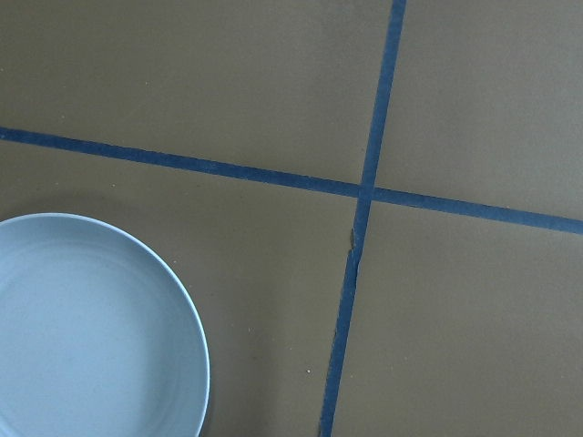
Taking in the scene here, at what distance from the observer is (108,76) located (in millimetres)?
324

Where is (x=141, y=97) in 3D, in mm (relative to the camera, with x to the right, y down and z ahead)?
(-116, -92, 323)

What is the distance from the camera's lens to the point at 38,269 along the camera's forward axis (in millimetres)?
318

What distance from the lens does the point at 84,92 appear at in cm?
32.6

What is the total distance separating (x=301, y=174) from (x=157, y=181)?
111mm

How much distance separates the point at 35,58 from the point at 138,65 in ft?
0.273

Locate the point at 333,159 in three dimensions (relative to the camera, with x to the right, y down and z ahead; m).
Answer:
(0.031, -0.043, 0.317)

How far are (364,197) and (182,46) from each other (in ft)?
0.590

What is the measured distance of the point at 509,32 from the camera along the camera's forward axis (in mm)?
309

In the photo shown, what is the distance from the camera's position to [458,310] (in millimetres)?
314

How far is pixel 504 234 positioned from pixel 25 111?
1.241 feet

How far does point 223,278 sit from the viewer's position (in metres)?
0.323

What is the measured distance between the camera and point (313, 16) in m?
0.316

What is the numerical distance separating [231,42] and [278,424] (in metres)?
0.294

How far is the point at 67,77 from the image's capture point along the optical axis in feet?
1.069

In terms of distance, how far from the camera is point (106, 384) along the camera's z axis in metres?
0.322

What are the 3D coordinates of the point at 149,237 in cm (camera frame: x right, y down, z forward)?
(-11.0, 1.6, 32.6)

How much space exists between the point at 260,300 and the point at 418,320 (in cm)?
12.0
